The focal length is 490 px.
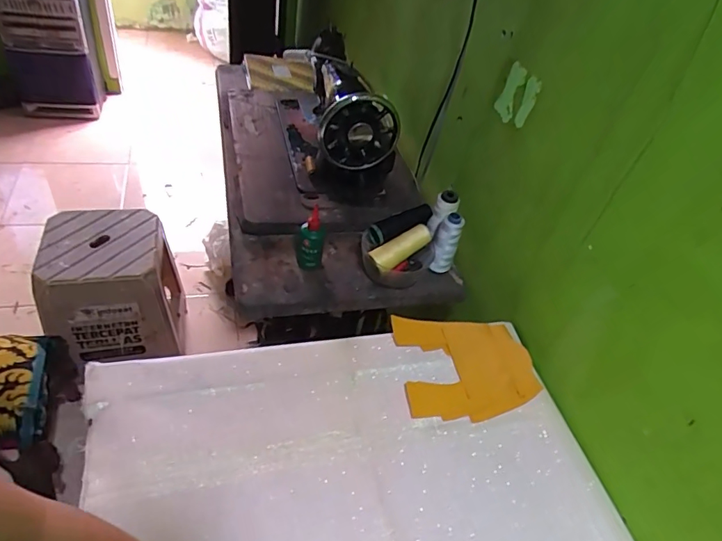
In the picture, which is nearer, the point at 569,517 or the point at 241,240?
the point at 569,517

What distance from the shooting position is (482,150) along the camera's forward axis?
0.883 metres

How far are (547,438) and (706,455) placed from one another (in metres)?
0.194

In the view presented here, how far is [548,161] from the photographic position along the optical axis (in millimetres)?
718

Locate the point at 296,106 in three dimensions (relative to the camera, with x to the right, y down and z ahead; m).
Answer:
(-0.154, -0.392, 1.162)

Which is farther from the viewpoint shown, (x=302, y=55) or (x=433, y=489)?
(x=302, y=55)

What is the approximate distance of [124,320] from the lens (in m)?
1.243

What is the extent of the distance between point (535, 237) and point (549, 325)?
0.457ft

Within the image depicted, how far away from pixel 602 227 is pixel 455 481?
0.366 metres

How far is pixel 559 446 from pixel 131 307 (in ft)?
3.380

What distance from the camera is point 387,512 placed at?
1.813 feet

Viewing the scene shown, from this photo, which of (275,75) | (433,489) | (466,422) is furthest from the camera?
(275,75)

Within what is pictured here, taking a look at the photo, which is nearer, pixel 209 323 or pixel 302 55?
pixel 302 55

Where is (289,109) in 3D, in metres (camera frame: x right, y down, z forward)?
(-0.172, -0.386, 1.162)

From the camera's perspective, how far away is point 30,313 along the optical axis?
60.73 inches

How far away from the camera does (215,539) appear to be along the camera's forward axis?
1.670ft

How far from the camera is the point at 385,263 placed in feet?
2.599

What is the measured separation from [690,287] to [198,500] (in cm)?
57.0

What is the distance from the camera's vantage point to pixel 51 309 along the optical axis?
3.920 ft

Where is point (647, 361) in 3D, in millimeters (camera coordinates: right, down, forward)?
(332, 106, 561)

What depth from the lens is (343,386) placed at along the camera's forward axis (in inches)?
26.02

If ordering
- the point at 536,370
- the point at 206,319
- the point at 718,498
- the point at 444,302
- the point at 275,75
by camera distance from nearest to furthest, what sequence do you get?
the point at 718,498, the point at 536,370, the point at 444,302, the point at 275,75, the point at 206,319

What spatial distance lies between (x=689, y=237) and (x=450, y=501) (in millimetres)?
392
